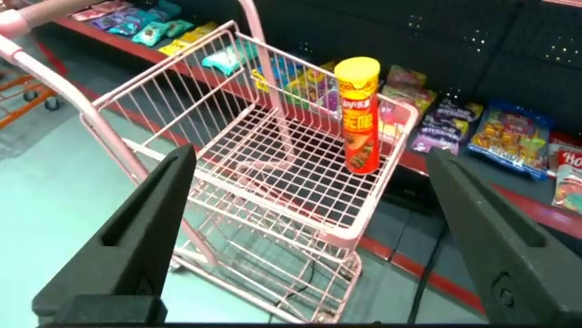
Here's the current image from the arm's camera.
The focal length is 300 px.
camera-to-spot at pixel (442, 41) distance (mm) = 801
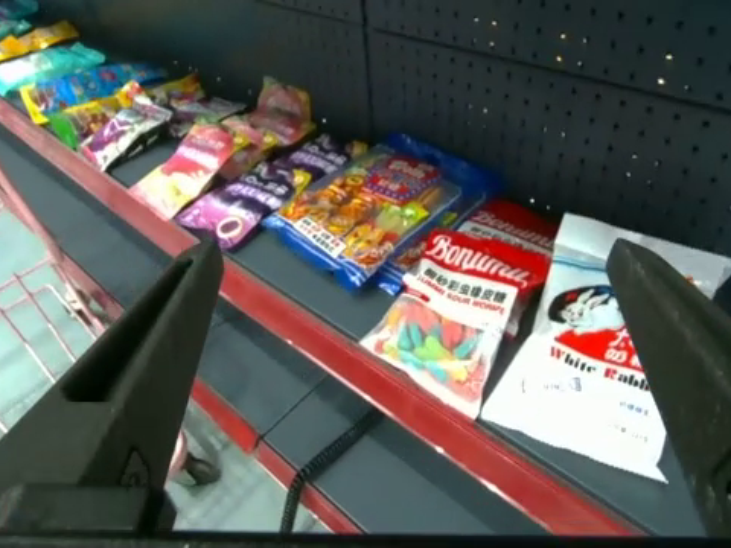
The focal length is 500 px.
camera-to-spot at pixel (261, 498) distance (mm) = 878
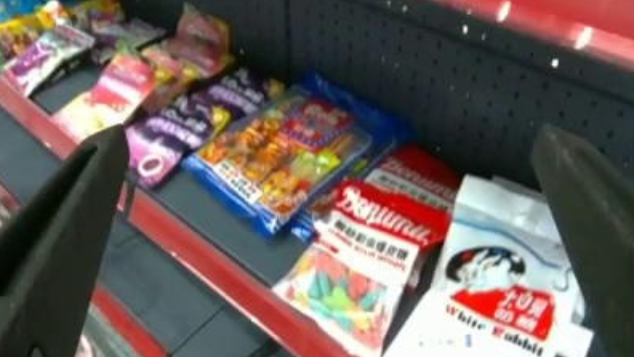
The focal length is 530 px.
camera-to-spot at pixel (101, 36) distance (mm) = 875
